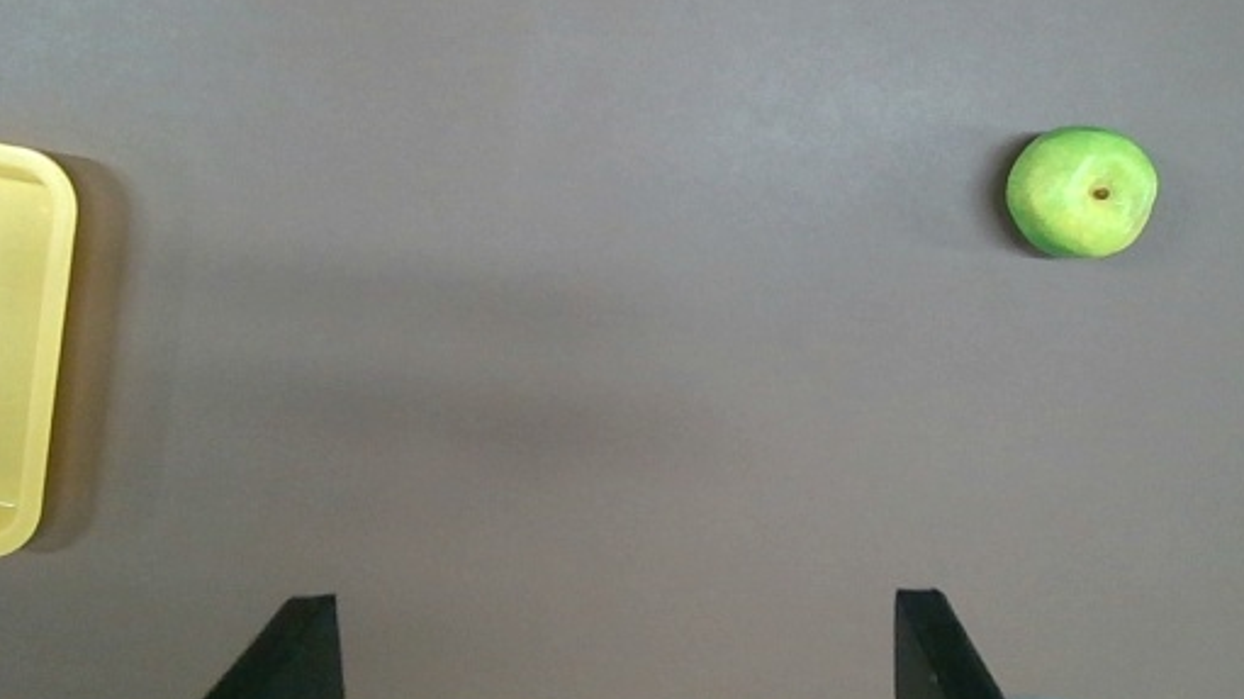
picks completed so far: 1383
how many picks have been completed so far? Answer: 1383 picks have been completed so far.
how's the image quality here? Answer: a bit soft and grainy
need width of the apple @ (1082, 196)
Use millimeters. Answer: Around 86mm across.
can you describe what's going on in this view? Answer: a plain grey surface is seen from above, with a green apple toward the upper right and part of a yellow tray poking in from the left edge. two dark gripper fingers show at the bottom, and there's nothing between them.
